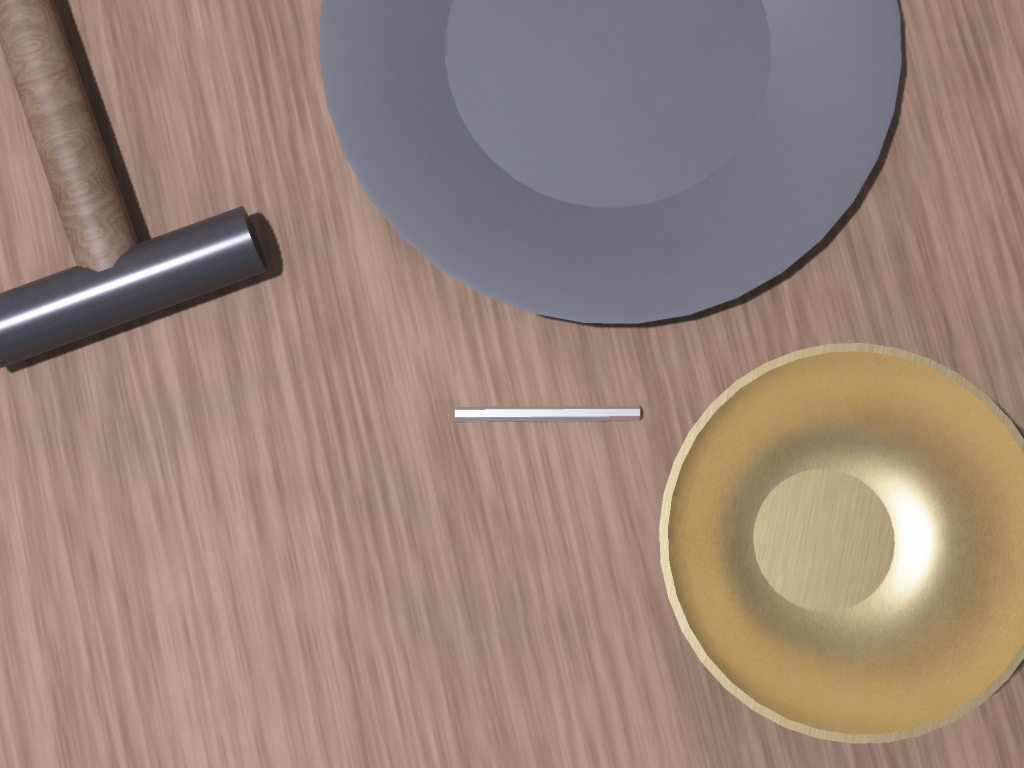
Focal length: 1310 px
- Let me know the depth of the bowl near column 850, row 543.
a. 20 inches b. 11 inches
- a.
- From the camera, how far is point column 525, row 386?
a. 20 inches b. 12 inches c. 7 inches
- a.
- i need the depth for point column 17, row 323
a. 9 inches b. 19 inches
- b.
- distance from camera to point column 891, row 710?
a. 44 inches b. 18 inches c. 67 inches d. 28 inches
- b.
- In this photo, does point column 857, row 696 lie less than 14 inches from the point the shot was taken from?
a. Yes b. No
- b.
- Relative to the camera, is point column 745, row 697 farther off than point column 845, row 298?
a. No b. Yes
- a.
- For this image, determine the depth of point column 789, row 588.
a. 20 inches b. 43 inches c. 94 inches
- a.
